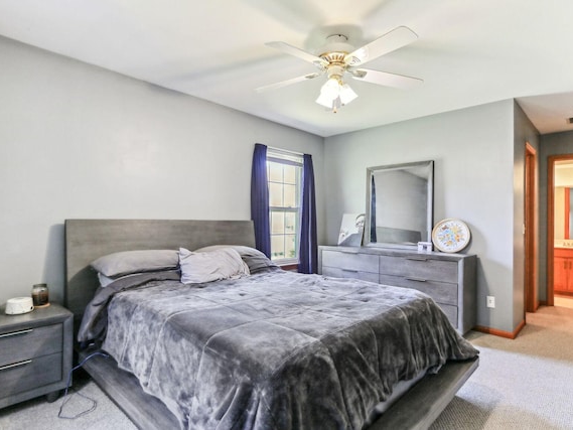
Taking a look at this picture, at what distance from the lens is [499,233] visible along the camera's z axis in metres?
3.59

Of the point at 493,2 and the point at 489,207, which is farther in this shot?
the point at 489,207

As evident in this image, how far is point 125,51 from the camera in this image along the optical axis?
8.37 ft

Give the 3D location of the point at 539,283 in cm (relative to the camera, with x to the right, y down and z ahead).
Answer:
(385, 105, 497)

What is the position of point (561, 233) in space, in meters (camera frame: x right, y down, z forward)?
(5.07, 0.34, 6.03)

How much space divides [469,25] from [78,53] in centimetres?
296

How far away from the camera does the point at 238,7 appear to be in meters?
2.01

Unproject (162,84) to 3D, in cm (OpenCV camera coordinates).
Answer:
(-124, -130, 317)

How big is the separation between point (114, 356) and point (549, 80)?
4341mm

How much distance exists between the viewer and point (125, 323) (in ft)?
6.91

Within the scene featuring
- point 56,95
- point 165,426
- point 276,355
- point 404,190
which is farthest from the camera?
point 404,190

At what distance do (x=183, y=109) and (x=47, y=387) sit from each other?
8.84ft

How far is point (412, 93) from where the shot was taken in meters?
3.40

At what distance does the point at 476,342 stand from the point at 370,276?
1.28 meters

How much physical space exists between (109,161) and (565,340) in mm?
4964

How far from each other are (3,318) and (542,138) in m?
6.68

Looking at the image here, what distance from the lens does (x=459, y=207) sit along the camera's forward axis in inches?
153

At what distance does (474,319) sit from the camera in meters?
3.75

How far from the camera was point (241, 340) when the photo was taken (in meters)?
1.43

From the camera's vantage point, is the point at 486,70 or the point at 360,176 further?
the point at 360,176

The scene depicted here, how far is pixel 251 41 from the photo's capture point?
239 centimetres

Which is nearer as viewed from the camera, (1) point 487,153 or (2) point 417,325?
(2) point 417,325

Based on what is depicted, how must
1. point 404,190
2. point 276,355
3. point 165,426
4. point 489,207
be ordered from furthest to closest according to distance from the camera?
point 404,190, point 489,207, point 165,426, point 276,355
